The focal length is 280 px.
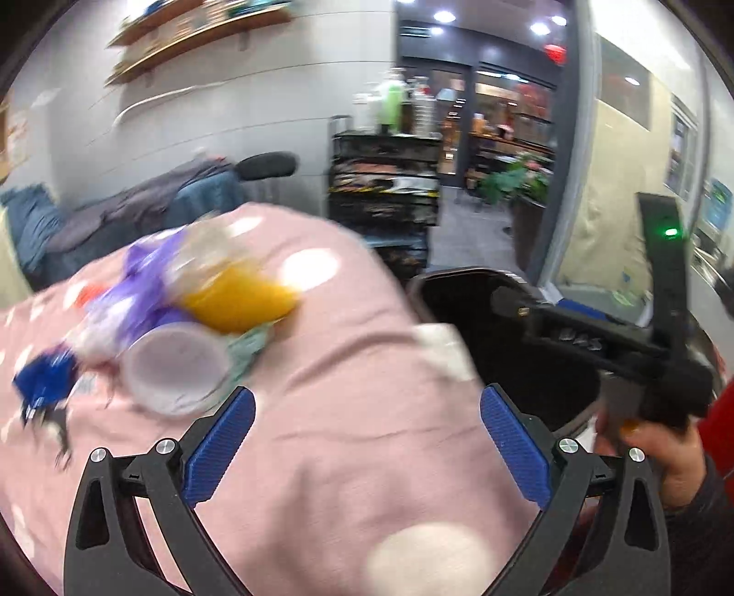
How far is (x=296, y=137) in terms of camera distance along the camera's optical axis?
1.173m

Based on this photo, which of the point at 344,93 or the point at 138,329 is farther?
the point at 344,93

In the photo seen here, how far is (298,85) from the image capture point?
3.275 feet

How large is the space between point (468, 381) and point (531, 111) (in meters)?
4.995

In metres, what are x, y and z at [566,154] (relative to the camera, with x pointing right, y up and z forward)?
(1.087, 0.841, 1.088)

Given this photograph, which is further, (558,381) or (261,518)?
(558,381)

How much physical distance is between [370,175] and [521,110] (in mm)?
4379

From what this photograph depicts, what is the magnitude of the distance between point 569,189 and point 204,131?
202.7cm

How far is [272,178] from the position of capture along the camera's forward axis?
3.965 ft

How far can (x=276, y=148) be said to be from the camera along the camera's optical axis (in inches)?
47.33

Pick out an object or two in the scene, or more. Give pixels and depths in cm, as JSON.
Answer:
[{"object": "white cup", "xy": [177, 372], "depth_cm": 18.7}, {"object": "yellow bottle", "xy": [238, 298], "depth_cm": 21.4}, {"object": "pink spotted cloth", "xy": [348, 458], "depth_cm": 14.0}]

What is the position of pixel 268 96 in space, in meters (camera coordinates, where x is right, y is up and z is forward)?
(-0.492, 1.035, 1.031)

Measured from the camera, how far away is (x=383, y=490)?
127 millimetres

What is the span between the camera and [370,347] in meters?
0.209

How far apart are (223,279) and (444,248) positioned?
87.39 inches

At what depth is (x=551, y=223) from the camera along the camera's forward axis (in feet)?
4.448

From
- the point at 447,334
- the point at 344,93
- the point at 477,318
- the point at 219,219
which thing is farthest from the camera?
the point at 344,93

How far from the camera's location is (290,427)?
0.517ft
